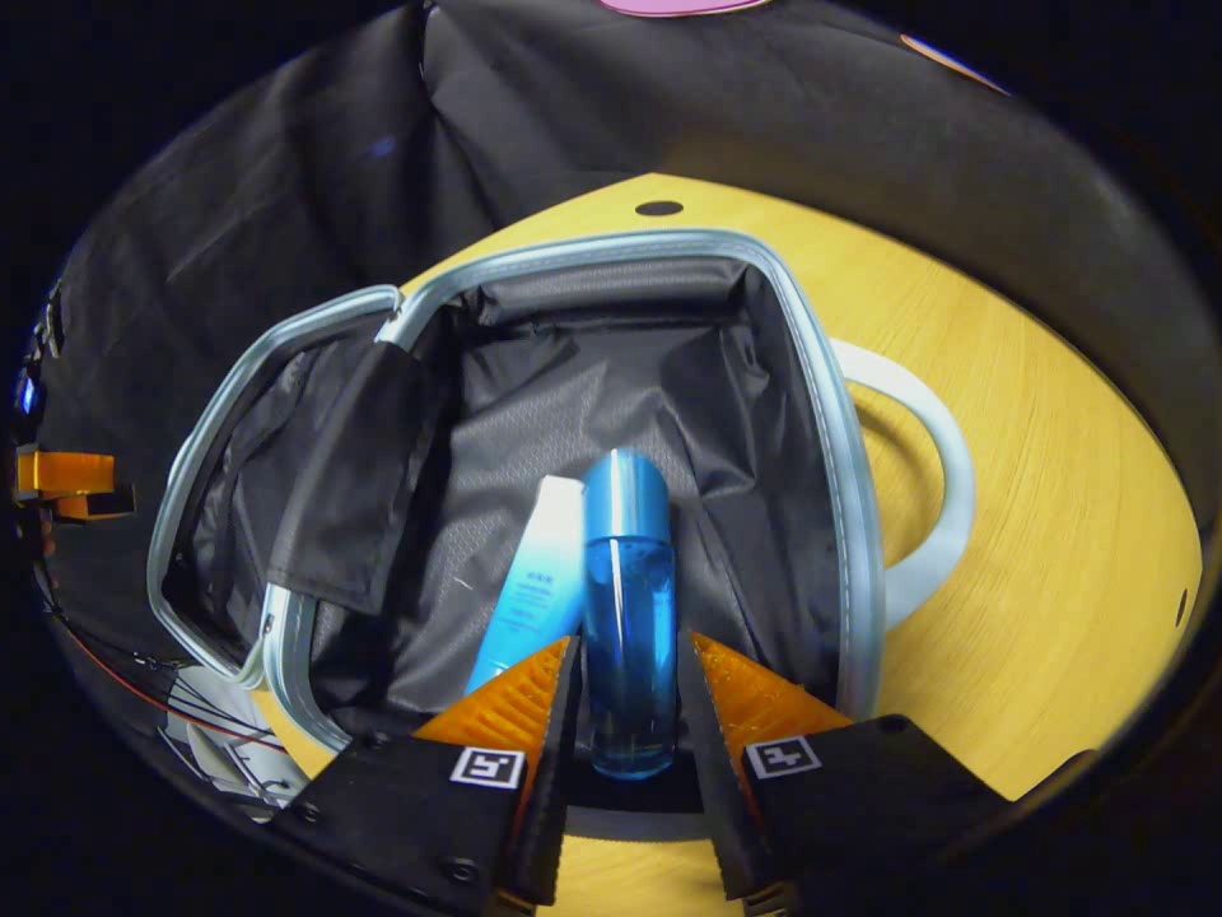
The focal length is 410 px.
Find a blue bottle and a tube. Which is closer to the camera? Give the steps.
Blue bottle: at (628, 600), depth: about 12.8 cm
Tube: at (532, 592), depth: about 15.5 cm
Compare the depths: 12.8 < 15.5
Closer: blue bottle
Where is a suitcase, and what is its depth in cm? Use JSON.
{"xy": [825, 422], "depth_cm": 13.6}
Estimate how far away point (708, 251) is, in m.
0.216
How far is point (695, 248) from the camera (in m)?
0.218
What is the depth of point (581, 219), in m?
0.416
